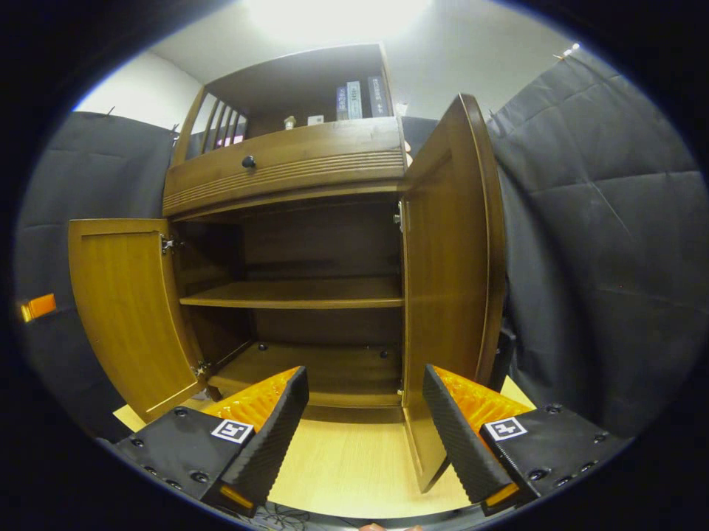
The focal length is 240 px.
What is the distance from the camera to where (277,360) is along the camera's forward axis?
0.637 meters

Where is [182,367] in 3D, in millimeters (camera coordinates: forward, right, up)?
(398, -411, -268)

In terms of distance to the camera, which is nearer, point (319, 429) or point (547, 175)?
point (319, 429)

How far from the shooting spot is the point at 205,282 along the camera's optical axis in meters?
0.548

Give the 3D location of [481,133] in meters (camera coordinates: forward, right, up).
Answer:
(0.114, 0.080, 0.097)

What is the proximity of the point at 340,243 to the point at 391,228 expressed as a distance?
16.7cm

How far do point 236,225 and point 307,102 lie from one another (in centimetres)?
51.0

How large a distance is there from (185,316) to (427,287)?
54.2 cm

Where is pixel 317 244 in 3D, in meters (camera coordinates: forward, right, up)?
(0.733, -0.117, 0.075)

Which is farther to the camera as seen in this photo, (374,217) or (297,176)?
(374,217)

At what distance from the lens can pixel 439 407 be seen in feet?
0.325

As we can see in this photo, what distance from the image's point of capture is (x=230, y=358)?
0.595 metres

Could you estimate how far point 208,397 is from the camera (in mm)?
459

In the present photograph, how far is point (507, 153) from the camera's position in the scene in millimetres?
889

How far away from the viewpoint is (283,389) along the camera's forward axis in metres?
0.106

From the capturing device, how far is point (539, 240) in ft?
2.564

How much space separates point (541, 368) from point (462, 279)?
979 millimetres

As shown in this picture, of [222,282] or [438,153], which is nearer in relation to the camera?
[438,153]

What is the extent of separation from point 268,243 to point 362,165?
1.616 ft

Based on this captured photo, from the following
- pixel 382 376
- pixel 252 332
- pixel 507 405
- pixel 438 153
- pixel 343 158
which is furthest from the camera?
pixel 252 332

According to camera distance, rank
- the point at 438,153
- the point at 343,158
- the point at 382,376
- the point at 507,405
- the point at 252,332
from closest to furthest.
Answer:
1. the point at 507,405
2. the point at 438,153
3. the point at 343,158
4. the point at 382,376
5. the point at 252,332

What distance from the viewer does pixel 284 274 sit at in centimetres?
74.9

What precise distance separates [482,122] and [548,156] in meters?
0.950
